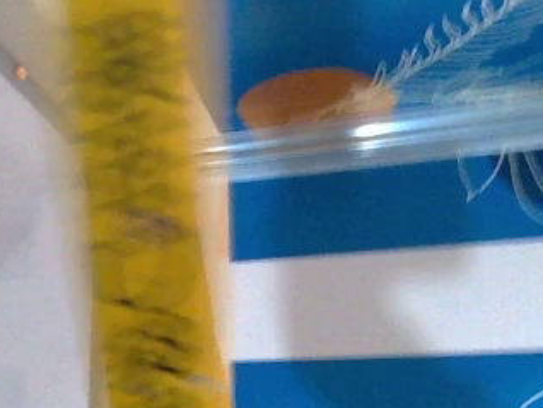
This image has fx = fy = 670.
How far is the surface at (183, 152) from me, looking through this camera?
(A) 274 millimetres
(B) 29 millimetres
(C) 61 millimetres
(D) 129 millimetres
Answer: C
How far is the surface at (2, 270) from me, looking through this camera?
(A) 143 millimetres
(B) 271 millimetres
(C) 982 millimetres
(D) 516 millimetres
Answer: D
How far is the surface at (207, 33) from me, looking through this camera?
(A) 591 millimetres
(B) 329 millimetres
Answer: A
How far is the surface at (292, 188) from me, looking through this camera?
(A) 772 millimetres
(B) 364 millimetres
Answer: A
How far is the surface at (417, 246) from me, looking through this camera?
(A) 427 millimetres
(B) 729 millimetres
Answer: B
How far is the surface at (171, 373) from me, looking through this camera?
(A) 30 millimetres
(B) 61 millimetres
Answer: B
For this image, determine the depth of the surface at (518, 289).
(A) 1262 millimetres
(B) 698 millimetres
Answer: B
